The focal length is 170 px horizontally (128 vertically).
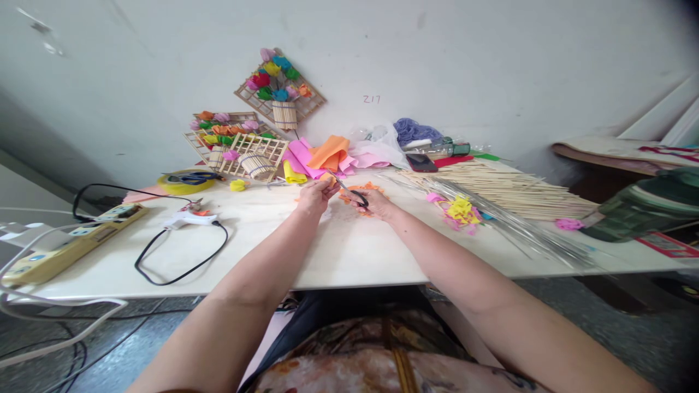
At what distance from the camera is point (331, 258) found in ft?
0.975

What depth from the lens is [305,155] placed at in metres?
0.617

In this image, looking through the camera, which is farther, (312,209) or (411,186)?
(411,186)

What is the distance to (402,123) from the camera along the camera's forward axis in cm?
64.5

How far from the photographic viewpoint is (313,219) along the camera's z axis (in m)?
0.329

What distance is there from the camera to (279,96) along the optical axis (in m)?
0.554

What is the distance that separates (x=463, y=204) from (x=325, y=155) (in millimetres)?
416

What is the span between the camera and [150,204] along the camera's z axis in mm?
460

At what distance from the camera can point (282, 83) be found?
0.565m

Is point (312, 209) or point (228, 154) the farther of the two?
point (228, 154)

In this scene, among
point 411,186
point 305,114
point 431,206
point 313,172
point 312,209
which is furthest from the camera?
point 305,114

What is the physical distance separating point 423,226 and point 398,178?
300 mm

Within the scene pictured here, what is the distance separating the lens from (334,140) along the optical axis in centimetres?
63.9

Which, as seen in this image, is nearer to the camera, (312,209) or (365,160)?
(312,209)

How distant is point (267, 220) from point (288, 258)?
166 millimetres

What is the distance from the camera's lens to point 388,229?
1.166 ft

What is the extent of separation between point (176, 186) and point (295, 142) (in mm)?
420

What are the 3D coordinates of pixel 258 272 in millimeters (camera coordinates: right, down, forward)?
(-112, 134, 223)

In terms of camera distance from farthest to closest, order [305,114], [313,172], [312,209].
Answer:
[305,114] > [313,172] > [312,209]

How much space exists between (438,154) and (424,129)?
0.467 ft

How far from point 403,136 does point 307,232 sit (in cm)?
61.5

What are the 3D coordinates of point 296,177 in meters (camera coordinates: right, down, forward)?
(-0.142, -0.070, 0.516)

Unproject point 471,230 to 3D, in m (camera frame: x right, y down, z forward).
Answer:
(0.260, 0.095, 0.348)
